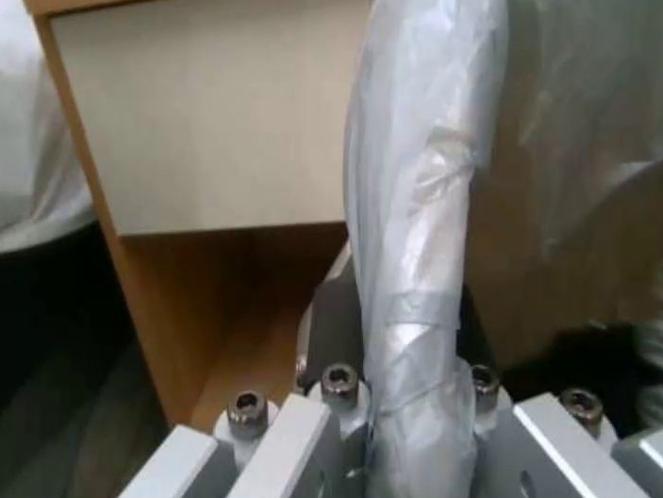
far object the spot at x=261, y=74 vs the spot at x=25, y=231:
the spot at x=25, y=231
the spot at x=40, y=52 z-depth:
43.4 cm
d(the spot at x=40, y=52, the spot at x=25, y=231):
12.6 cm
